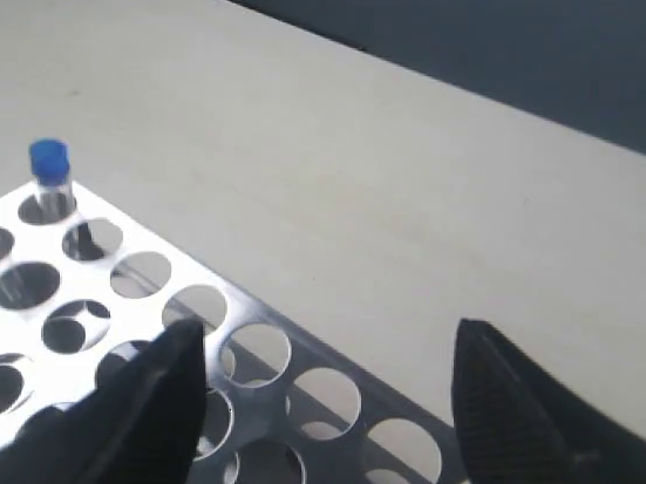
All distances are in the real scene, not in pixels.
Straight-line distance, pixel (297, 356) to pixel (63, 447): 0.11 m.
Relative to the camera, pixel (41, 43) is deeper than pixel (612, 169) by 0.10 m.
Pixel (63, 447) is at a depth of 0.07 m.
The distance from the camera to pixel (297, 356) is 0.18 m.
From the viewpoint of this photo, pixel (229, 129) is 0.41 m away.
